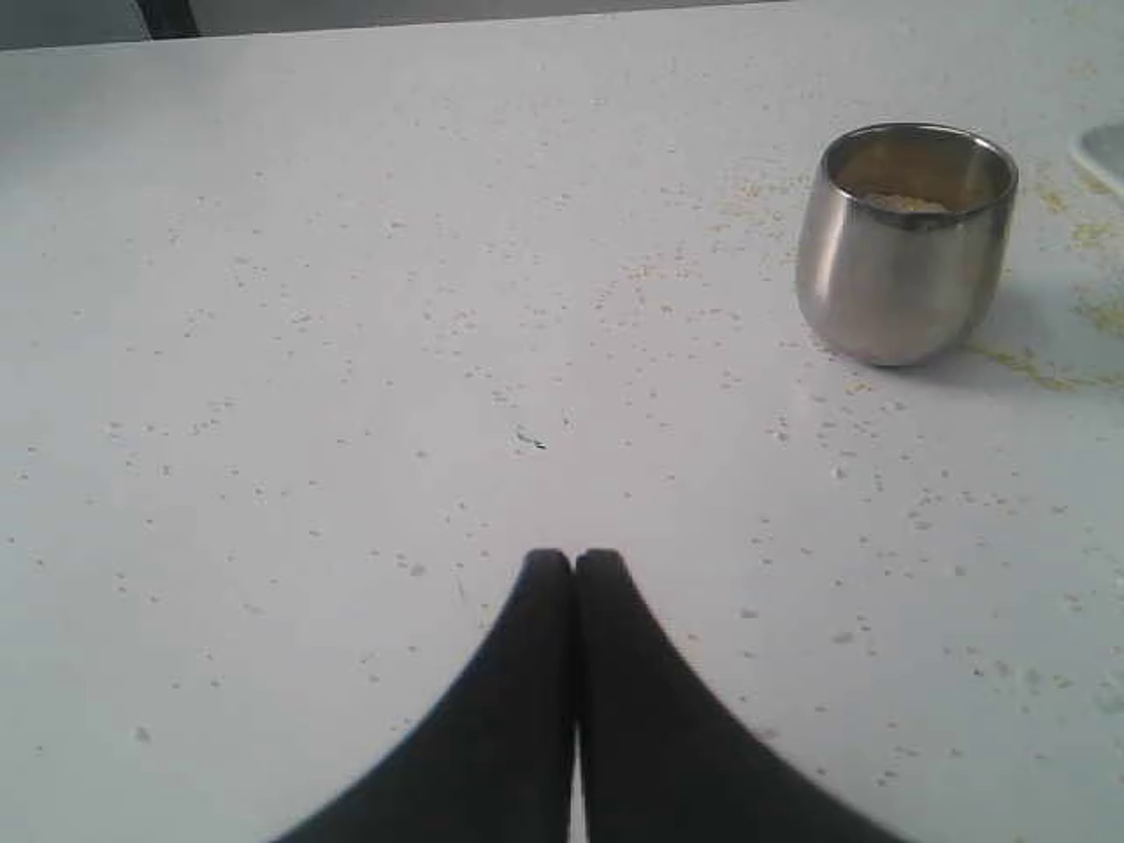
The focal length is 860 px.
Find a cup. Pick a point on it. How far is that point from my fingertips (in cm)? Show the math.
Where the fingertips would meet: at (572, 613), depth: about 12.0 cm
Cup: at (907, 220), depth: about 29.7 cm
Ahead = object depth - fingertip depth = 29.7 - 12.0 = 17.7 cm
Right of the fingertips: about 11.7 cm
Down from the fingertips: about -8.7 cm
Total distance = sqrt(ahead^2 + right^2 + down^2) = sqrt(17.7^2 + 11.7^2 + (-8.7)^2) = 22.9 cm
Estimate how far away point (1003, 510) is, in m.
0.293
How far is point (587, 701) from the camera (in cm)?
8.7
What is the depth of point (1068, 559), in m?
0.277
